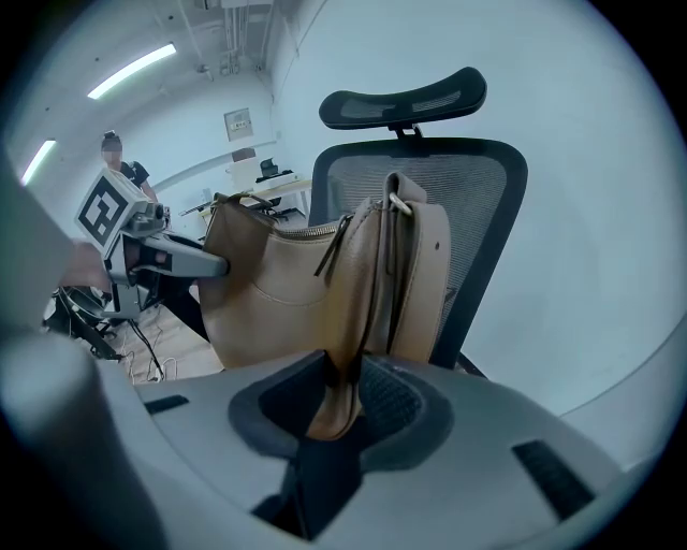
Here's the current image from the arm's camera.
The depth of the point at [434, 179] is 0.29 metres.
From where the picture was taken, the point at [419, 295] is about 0.10 metres away.
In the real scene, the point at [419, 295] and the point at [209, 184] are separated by 3.60 metres, point to point.
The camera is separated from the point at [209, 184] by 2.19 metres.
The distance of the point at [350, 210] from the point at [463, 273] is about 0.29 metres.
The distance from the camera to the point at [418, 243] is 0.10 metres.
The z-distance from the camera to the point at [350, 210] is 0.39 metres.
